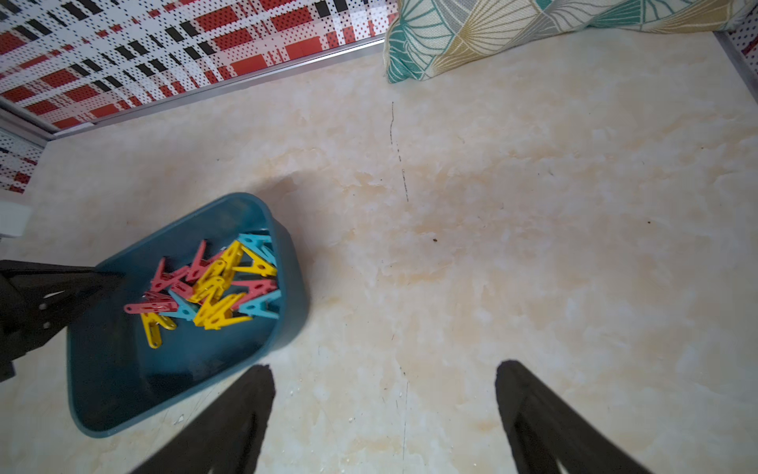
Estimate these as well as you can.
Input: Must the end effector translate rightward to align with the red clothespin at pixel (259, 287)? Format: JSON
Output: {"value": false}
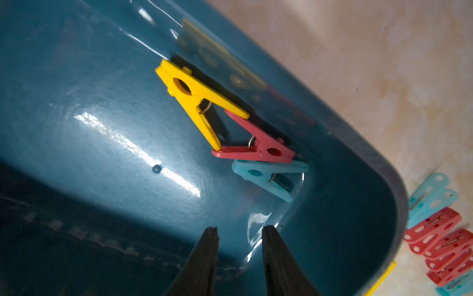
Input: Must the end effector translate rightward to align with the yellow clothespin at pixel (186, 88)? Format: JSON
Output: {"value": false}
